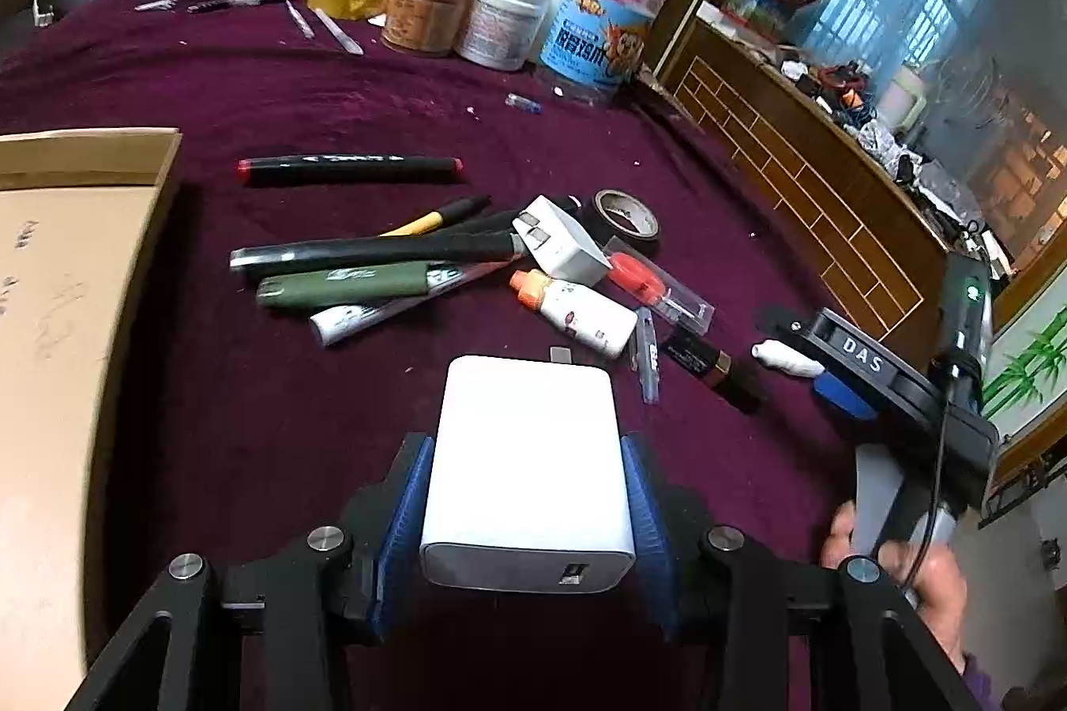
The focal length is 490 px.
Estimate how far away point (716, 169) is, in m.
0.47
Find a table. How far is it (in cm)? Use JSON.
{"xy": [267, 422], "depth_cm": 17.5}
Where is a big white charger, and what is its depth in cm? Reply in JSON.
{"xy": [529, 469], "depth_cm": 9.9}
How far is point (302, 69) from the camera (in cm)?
35.3
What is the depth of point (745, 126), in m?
1.06
